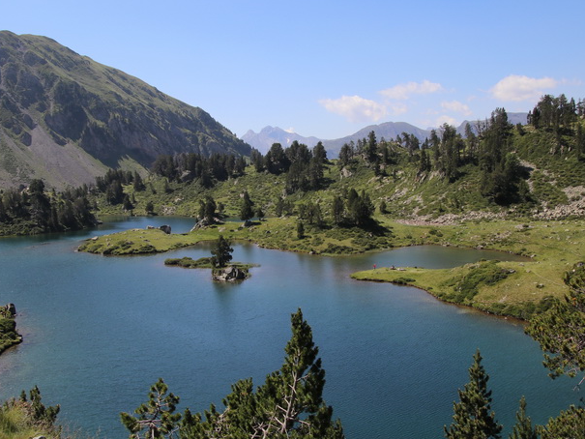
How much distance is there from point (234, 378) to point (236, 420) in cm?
2623

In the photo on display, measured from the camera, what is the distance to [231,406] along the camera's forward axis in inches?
1142

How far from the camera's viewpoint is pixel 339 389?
4866 cm

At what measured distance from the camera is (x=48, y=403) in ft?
157

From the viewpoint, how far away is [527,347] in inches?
2274

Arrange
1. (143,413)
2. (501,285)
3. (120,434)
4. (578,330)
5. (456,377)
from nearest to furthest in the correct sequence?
(578,330) < (143,413) < (120,434) < (456,377) < (501,285)

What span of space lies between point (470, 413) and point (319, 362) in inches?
437

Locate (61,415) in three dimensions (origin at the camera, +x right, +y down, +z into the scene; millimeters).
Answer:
(-22826, 19376, 44791)

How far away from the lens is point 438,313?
7383 cm

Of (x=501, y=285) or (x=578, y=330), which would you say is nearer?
(x=578, y=330)

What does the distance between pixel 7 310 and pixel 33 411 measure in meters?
61.8

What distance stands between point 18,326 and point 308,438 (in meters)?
67.3

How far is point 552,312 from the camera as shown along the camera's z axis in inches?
854

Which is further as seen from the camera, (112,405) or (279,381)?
(112,405)

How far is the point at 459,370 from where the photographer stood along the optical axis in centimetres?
5223

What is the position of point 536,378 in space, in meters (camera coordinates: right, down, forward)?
(26.54, 17.33, 49.00)

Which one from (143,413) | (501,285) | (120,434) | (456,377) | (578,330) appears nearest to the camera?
(578,330)

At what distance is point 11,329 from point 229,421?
2282 inches

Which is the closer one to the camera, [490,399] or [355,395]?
[490,399]

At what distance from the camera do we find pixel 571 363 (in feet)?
65.9

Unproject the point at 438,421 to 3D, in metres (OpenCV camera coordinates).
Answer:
(13.61, 18.79, 41.99)

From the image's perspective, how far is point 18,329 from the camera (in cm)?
7316

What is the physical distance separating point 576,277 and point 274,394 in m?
18.4
